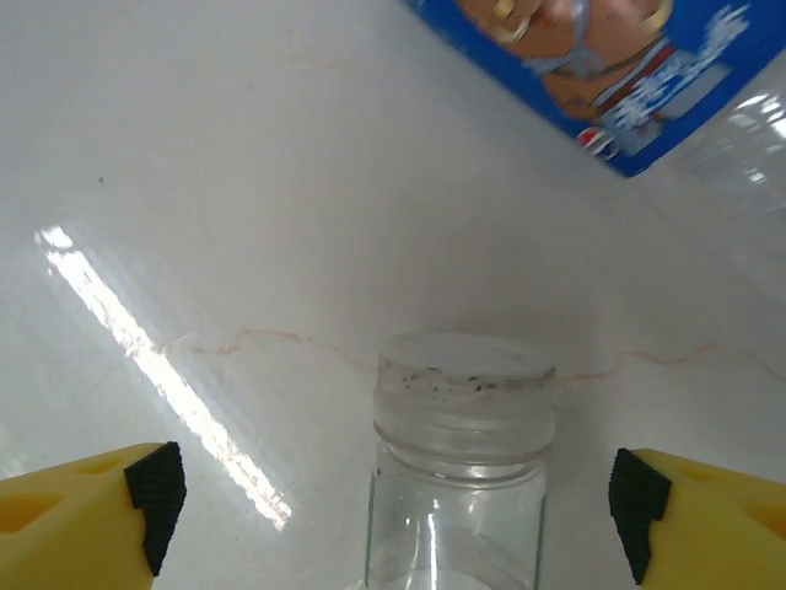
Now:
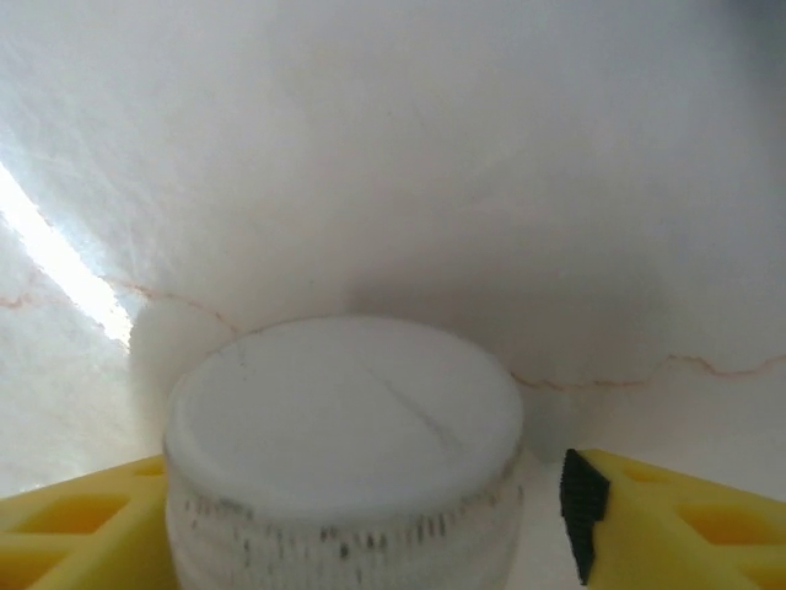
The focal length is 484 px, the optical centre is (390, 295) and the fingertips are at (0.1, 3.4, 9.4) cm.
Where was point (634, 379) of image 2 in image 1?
[604, 371]
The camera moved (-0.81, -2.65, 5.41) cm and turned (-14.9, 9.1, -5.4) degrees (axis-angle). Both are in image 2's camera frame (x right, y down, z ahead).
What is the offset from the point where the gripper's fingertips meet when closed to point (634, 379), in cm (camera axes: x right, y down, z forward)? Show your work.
In image 1: (604, 371)
Lens distortion: small
With the camera's turn undone = (604, 371) rotated by (14.9, -9.1, 5.4) degrees = (514, 259)
Parallax in x = 514 - 634 = -120 px
Pixels from centre = 514 - 390 = 124 px
Depth = (focal length * move right - pixels from centre * move ahead) / parallax = (484 * (-0.81) - 124 * 5.41) / (-120) = (-392.04 - 670.84) / (-120) = -1062.88 / (-120) = 8.9 cm
Right of the camera = (x - centre x) * depth / focal length = (634 - 390) * 8.9 / 484 = 4.5 cm
Down from the camera = (y - centre y) * depth / focal length = (379 - 295) * 8.9 / 484 = 1.5 cm
Offset = (right, down, depth) - fingertips = (4.5, 1.5, 8.9) - (0.1, 3.4, 9.4) = (4.4, -1.9, -0.5) cm
Is that point where the fingertips would close? no
